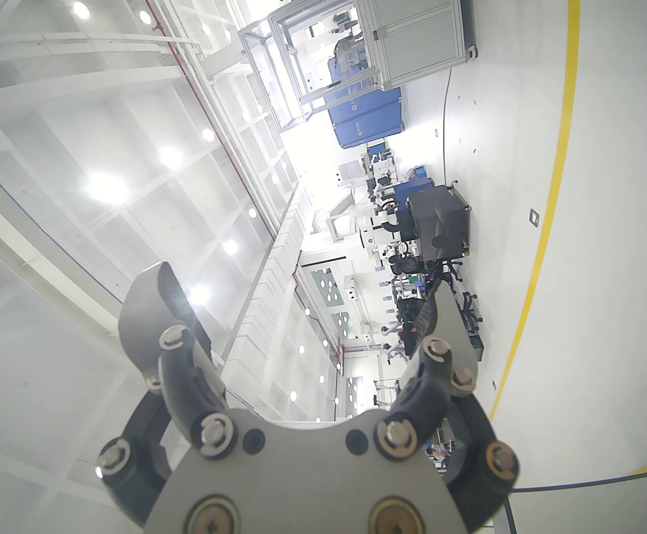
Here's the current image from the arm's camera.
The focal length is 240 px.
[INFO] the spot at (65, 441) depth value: 83.2 inches.
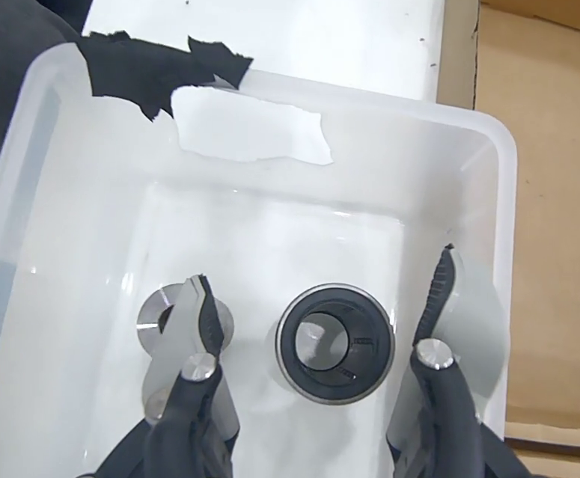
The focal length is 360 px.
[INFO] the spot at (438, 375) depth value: 3.0 inches.
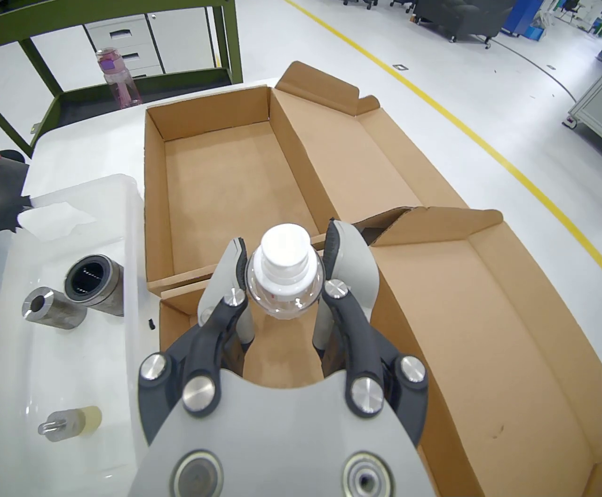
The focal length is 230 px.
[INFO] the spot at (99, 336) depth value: 10.0 inches.
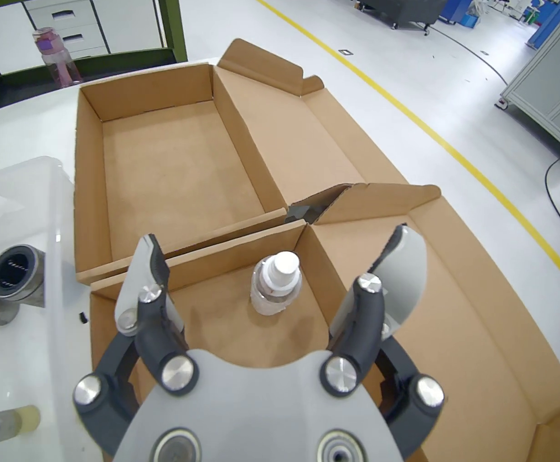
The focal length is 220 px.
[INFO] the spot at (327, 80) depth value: 66.0 inches.
